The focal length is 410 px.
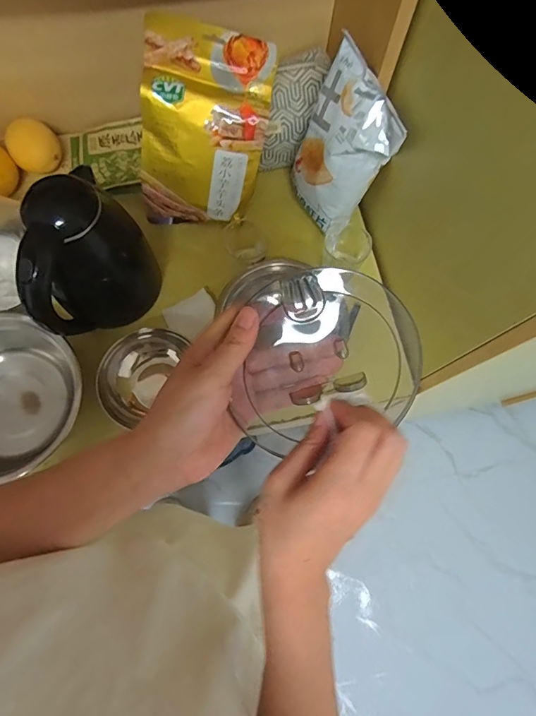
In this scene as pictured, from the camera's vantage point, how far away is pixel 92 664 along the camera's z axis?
22.7cm

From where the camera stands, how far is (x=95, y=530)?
0.949ft

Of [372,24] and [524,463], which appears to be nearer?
[372,24]

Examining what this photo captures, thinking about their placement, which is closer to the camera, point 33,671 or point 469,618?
point 33,671

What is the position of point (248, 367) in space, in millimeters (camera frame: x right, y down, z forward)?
(-14, 7, 308)

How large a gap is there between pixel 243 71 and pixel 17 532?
1.905ft

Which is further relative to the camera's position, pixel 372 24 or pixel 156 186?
pixel 156 186

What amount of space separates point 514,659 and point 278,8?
175.7 cm

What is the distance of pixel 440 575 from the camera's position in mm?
1401

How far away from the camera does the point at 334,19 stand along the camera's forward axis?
65.9 cm

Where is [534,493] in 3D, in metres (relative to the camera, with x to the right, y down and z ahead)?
(0.914, 0.463, 1.419)

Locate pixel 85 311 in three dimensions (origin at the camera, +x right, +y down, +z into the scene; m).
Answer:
(-0.266, -0.067, 0.605)

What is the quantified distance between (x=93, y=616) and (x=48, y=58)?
0.804 metres

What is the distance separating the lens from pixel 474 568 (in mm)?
1392

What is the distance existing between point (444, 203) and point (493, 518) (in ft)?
3.943

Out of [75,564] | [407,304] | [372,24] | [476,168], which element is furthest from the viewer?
[407,304]

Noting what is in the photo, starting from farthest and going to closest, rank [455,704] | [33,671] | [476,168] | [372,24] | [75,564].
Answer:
[455,704] → [476,168] → [372,24] → [75,564] → [33,671]

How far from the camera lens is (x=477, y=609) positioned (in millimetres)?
1351

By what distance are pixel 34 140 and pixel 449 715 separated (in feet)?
5.981

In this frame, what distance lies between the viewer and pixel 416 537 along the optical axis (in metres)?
1.426

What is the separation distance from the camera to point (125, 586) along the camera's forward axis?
0.947ft

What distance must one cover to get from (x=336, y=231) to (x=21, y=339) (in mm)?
524

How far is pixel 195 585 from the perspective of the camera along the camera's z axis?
0.328 metres
